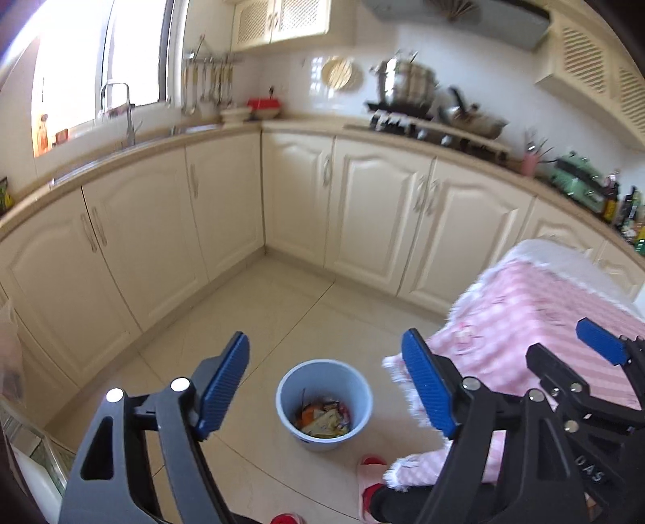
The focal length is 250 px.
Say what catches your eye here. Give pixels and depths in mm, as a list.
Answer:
- wrappers [325,419]: 658 mm
- pink slipper [371,470]: 564 mm
- pink checked tablecloth [520,323]: 235 mm

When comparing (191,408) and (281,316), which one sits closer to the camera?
(191,408)

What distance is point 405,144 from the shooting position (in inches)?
31.31

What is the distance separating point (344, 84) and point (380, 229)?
3.204 ft

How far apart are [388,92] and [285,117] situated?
3.075 ft

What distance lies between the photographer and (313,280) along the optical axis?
4.461 ft

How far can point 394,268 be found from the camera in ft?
3.62

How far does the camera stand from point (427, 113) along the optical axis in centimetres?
94.2

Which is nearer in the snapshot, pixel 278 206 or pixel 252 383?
pixel 252 383

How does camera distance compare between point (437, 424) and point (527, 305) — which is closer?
point (437, 424)

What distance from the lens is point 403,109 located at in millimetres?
909

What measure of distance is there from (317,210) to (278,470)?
1.08 m

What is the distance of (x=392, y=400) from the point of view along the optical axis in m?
0.82

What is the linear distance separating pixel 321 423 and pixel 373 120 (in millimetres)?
1283

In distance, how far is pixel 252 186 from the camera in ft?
3.90

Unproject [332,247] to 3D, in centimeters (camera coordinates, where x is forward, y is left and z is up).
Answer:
(122.3, -3.9, 11.1)

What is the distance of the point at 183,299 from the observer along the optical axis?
102.9cm

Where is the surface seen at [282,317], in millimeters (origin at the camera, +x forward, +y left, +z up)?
(1128, 195, -220)
